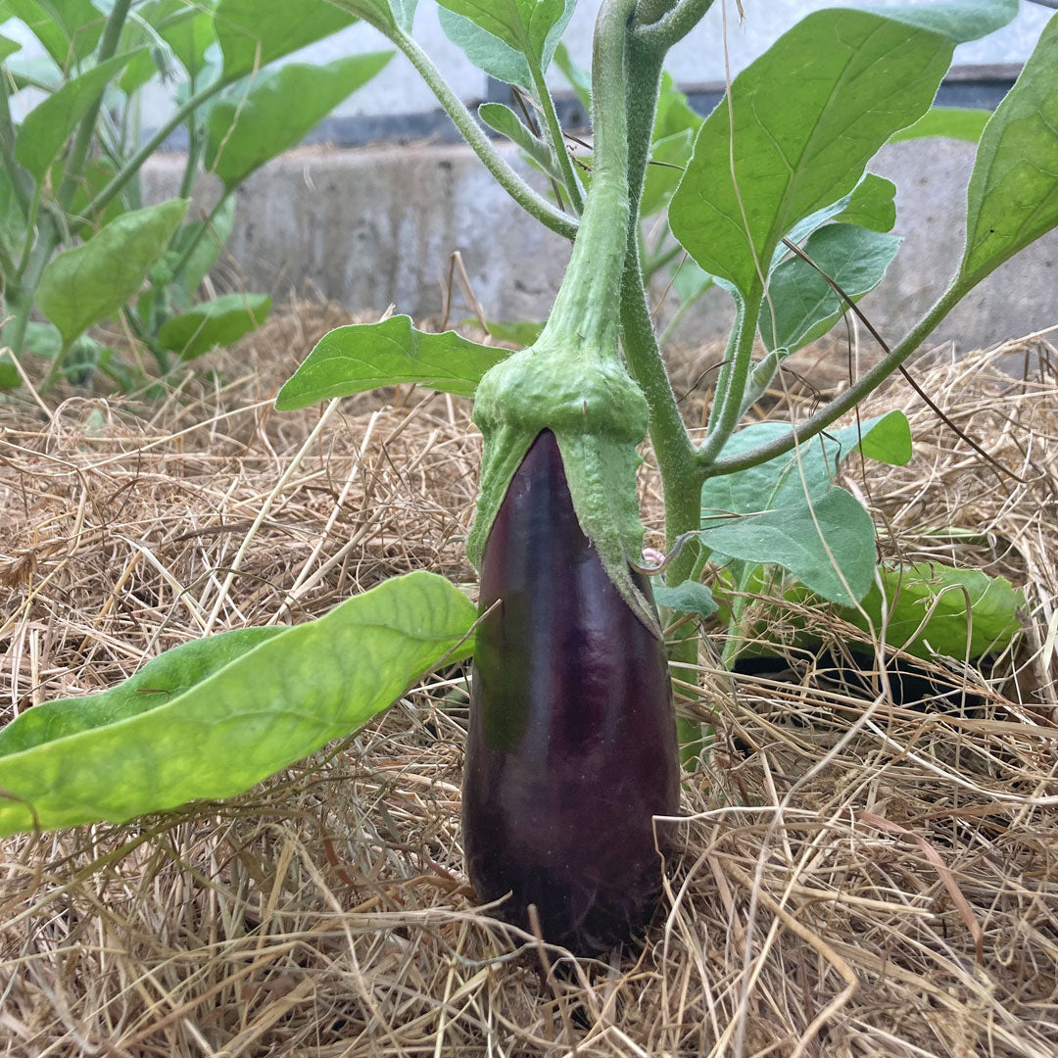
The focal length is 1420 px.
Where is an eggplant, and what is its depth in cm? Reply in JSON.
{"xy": [564, 726], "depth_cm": 42.5}
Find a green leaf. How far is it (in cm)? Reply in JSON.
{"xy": [800, 133], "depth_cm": 45.7}
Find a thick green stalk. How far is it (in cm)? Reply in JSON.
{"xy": [838, 400], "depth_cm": 49.6}
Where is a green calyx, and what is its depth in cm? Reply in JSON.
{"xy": [583, 446], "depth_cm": 42.0}
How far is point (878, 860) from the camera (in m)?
0.495
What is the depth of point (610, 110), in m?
0.453
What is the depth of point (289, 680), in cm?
38.4
